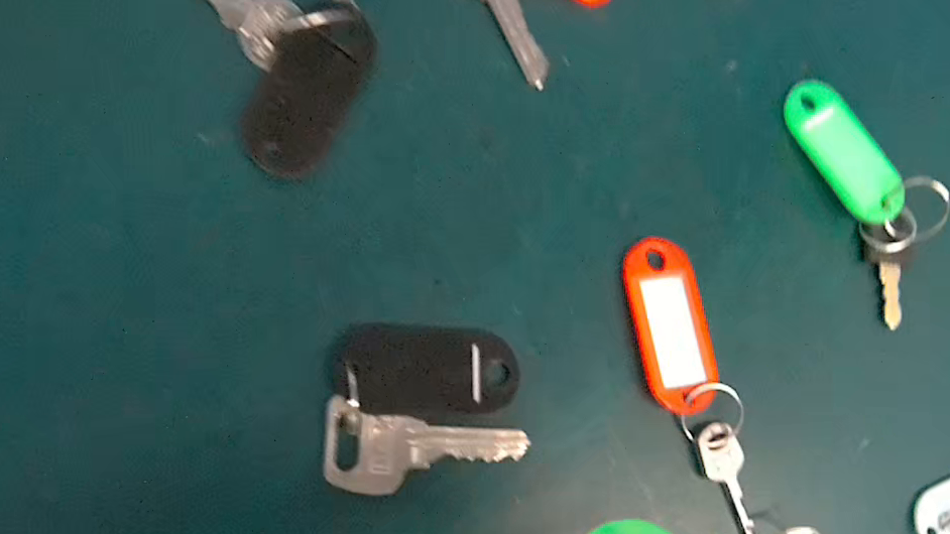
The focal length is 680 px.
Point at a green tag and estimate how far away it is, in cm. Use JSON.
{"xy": [823, 123], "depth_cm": 20.6}
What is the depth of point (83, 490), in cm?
15.6
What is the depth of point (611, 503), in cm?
18.4
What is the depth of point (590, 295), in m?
0.190
